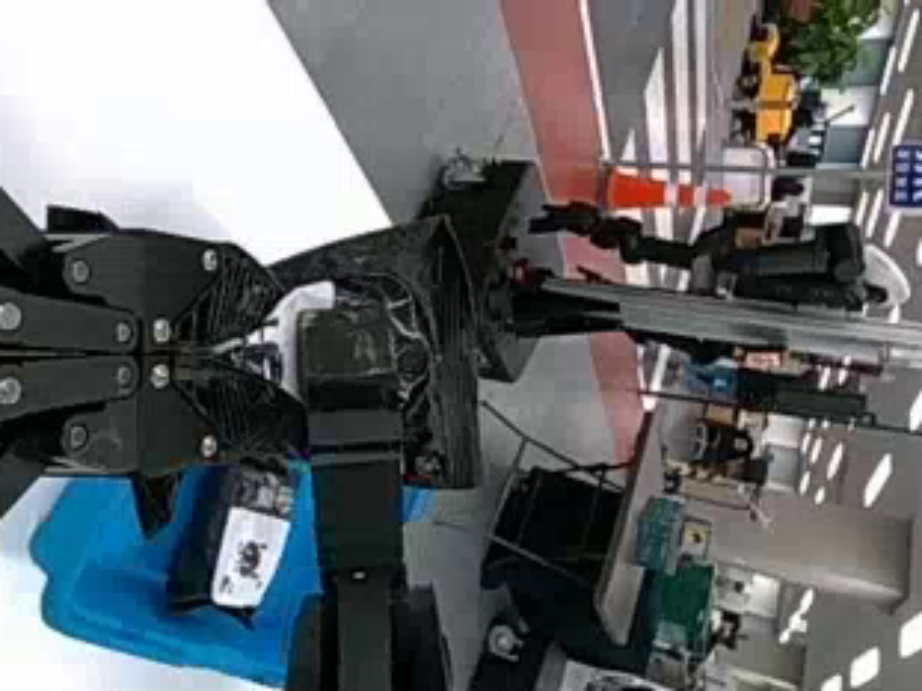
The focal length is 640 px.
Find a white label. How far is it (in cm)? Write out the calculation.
Position in the image: (256, 532)
Edges: (237, 606), (260, 514)
Size in the image = √((260 − 237)² + (606 − 514)²) = 95 px
Real size ≈ 6.5 cm
Distance from the camera = focal length × real size / size in the image = 640 × 6.5 / 95 = 43.8 cm
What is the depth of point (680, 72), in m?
5.446
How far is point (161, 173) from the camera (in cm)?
42.0
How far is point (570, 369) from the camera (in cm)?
412.3
